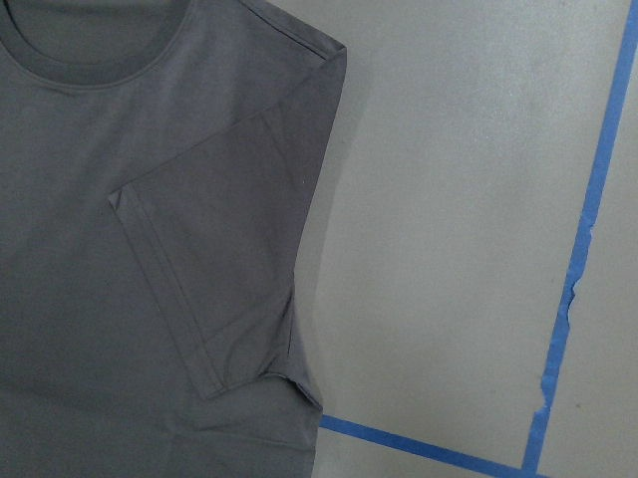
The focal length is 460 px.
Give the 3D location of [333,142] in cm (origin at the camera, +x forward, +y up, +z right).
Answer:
(33.9, 7.0, 1.0)

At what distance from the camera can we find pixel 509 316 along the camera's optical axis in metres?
0.316

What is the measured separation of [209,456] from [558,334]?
264 millimetres

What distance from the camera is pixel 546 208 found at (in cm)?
31.5

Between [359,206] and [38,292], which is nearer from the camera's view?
[359,206]

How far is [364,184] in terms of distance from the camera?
13.18 inches

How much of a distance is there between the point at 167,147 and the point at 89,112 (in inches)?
2.94

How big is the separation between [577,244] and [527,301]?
0.051m

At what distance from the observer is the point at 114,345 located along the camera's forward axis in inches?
14.08

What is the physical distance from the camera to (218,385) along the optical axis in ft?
1.127

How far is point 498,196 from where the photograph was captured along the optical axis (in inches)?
12.60

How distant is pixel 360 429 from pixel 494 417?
9.3 cm

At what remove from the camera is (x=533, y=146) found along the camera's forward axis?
31.7 centimetres

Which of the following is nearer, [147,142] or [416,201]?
[416,201]

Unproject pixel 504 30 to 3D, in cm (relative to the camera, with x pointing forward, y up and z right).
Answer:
(32.3, 14.5, 12.9)

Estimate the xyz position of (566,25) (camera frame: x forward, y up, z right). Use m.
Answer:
(0.316, 0.146, 0.170)

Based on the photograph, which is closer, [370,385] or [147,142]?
[370,385]

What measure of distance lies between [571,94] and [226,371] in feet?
1.029

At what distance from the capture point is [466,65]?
326mm

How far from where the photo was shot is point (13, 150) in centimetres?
37.7
